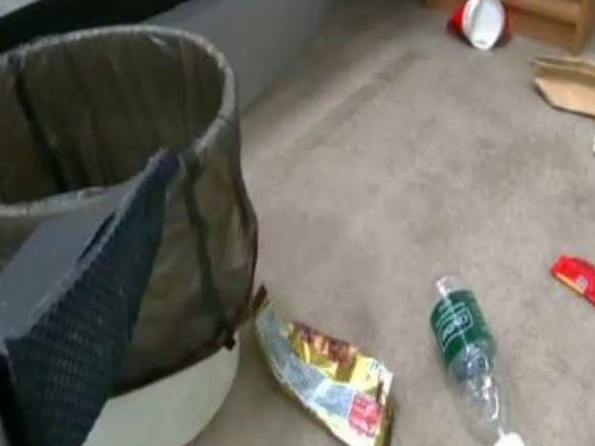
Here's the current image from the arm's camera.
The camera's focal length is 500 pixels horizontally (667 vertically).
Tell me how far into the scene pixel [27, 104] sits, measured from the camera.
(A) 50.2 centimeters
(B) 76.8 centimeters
(A)
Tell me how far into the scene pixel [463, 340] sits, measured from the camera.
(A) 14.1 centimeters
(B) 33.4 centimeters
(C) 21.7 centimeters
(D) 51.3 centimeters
(D)
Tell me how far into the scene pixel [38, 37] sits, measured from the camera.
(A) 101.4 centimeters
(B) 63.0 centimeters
(B)
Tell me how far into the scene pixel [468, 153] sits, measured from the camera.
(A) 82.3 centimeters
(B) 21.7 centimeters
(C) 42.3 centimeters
(A)
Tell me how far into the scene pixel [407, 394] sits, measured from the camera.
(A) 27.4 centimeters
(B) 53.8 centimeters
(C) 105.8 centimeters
(B)
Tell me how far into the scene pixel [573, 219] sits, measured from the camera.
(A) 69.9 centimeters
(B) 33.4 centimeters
(A)
